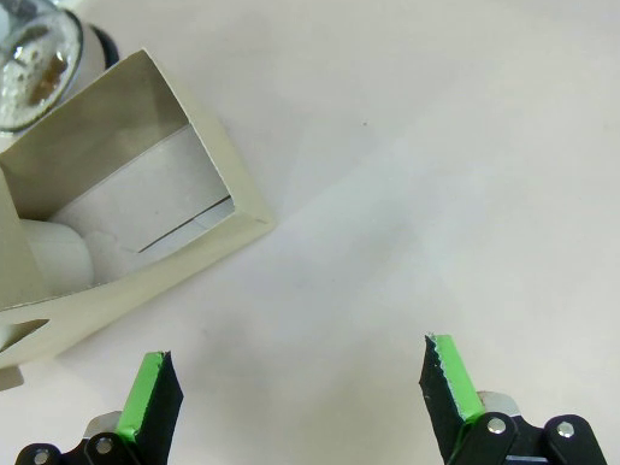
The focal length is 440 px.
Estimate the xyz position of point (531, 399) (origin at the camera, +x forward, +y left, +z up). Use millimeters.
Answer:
(221, -131, -97)

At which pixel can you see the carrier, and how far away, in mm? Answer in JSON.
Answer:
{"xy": [89, 216], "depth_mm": 255}

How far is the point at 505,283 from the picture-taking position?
23.0cm

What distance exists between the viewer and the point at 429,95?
0.796 ft

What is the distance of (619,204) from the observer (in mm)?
226

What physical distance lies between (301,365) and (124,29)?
0.253 metres

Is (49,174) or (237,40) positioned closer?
(49,174)

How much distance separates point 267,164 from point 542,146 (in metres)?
0.165

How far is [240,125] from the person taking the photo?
251 mm

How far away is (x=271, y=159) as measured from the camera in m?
0.248

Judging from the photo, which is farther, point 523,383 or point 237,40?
point 237,40

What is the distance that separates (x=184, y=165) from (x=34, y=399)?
19.8cm

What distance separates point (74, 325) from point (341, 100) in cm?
19.2

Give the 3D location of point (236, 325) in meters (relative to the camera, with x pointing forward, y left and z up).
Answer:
(0.241, 0.041, -0.053)

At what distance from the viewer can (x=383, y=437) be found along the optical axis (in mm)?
228

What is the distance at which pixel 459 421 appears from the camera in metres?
0.101

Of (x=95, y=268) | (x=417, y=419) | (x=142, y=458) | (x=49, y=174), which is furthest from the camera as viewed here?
(x=95, y=268)

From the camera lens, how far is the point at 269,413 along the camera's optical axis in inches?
9.26
